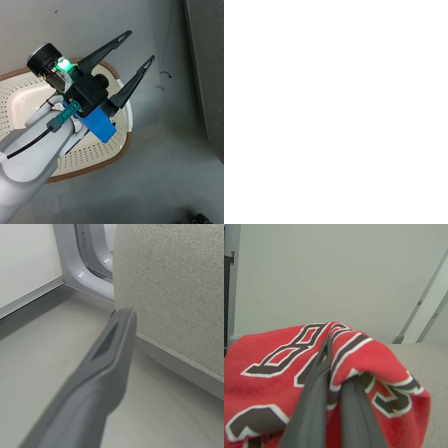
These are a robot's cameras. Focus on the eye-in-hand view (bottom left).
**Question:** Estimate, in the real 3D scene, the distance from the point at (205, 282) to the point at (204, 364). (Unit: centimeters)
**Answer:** 12.4 centimeters

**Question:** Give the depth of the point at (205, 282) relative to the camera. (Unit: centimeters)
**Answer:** 32.9 centimeters

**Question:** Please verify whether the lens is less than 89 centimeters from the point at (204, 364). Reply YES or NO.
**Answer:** YES

